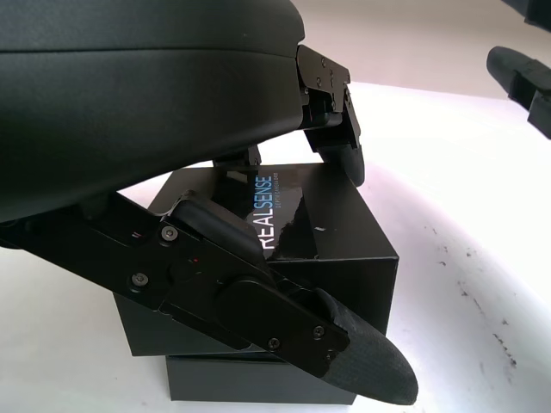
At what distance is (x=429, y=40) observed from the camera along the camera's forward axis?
497 mm

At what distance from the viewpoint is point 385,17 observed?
0.481 meters

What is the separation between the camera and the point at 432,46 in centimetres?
50.3

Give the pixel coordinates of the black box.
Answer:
(284, 259)

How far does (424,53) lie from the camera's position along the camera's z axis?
50.9cm
